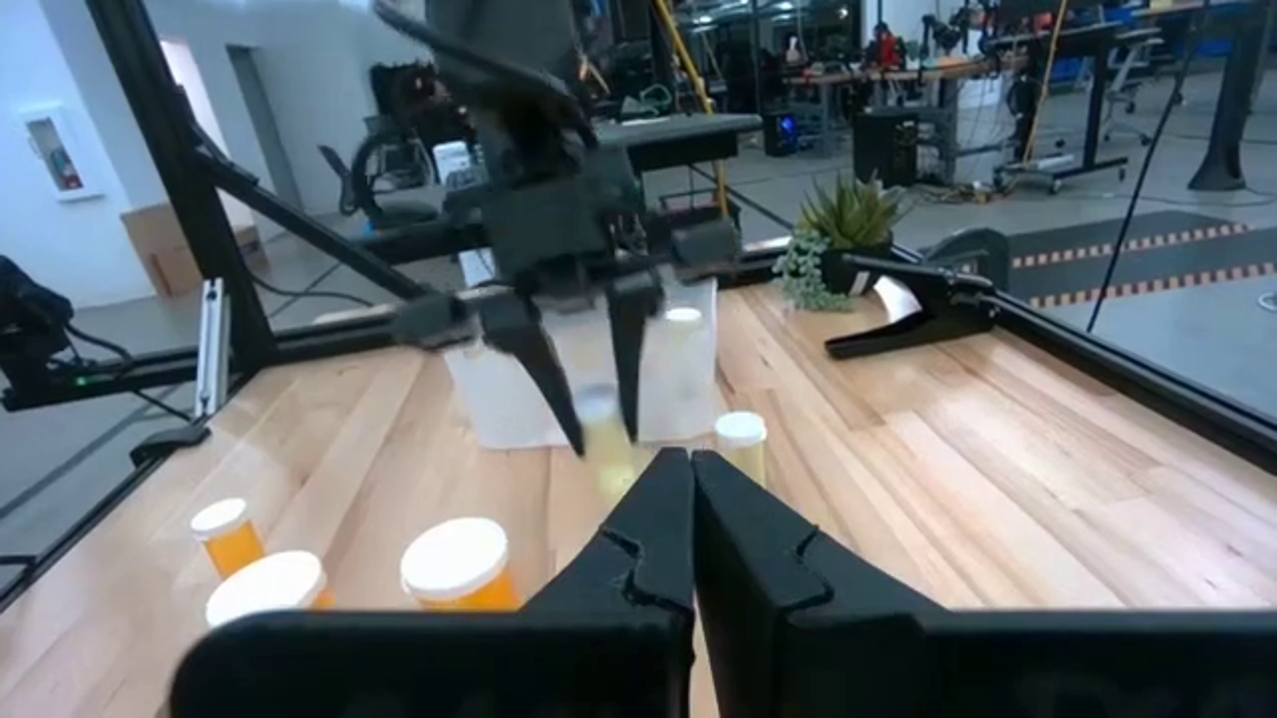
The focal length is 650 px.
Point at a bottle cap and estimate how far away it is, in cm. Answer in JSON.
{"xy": [224, 517], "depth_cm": 33.0}
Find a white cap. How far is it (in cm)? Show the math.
Location: (453, 557)
Edges: (403, 584), (503, 535)
Apparent size = √((503 - 403)² + (584 - 535)²) = 111 px
Physical size ≈ 4.4 cm
Depth = focal length · physical size / apparent size = 650 · 4.4 / 111 = 25.8 cm
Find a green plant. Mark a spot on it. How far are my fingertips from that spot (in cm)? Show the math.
Where the fingertips would meet: at (696, 471), depth ≈ 10.9 cm
Green plant: at (852, 216), depth ≈ 62.5 cm
Ahead = object depth - fingertip depth = 62.5 - 10.9 = 51.6 cm
Right of the fingertips ≈ 20.2 cm
Down from the fingertips ≈ -16.0 cm
Straight-line distance = √(ahead² + right² + down²) = √(51.6² + 20.2² + (-16.0)²) = 57.7 cm
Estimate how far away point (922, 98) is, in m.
4.514
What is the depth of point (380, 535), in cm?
40.6
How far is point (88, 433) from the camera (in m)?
2.543
